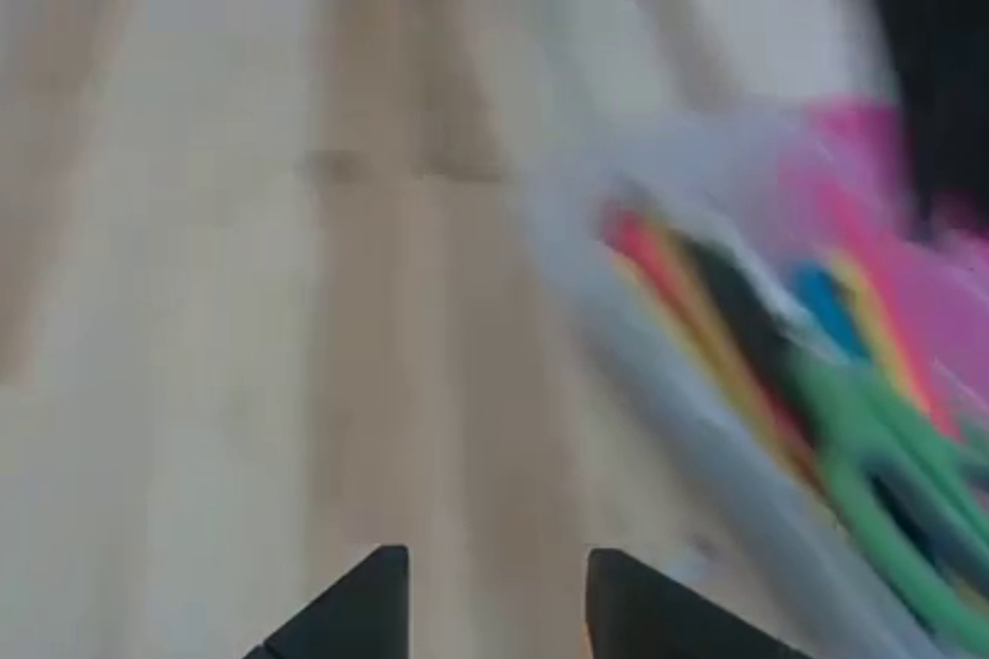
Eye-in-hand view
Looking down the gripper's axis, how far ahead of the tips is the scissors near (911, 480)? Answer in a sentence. The forward offset of the scissors near (911, 480) from the gripper's fingertips along the approach axis is 109mm.
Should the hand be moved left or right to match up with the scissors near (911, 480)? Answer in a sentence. Relative to the gripper, the scissors near (911, 480) are on the right.
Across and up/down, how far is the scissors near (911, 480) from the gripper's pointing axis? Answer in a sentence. The sideways and vertical offset from the gripper's axis to the scissors near (911, 480) is 126mm right and 33mm down.
